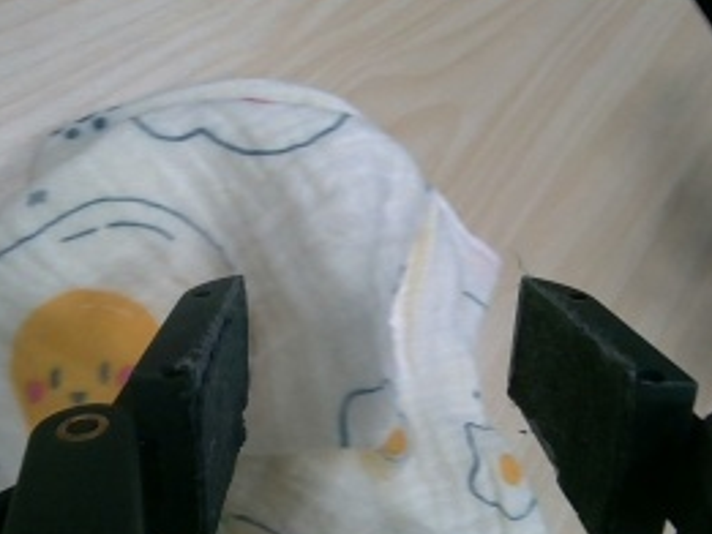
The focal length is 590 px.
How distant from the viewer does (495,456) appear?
6.80 inches

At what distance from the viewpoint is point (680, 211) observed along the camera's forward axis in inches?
11.51

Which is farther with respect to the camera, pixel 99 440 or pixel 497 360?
pixel 497 360

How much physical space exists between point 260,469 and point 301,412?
0.018 meters

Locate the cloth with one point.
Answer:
(298, 298)

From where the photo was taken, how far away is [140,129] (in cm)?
12.2

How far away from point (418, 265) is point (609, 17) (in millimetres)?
213

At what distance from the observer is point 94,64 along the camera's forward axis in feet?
0.531

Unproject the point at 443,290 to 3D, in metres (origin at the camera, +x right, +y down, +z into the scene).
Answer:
(0.026, 0.007, 0.178)

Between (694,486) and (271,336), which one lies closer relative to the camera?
(694,486)

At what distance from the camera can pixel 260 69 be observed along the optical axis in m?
0.190

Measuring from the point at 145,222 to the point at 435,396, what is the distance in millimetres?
97

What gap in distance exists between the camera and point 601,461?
0.078 m

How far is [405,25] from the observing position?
0.750 ft

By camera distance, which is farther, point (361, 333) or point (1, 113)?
point (1, 113)

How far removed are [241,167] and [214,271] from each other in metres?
0.023

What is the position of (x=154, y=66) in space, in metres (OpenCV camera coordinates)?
(-0.059, -0.058, 0.171)

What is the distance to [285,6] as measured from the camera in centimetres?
20.1
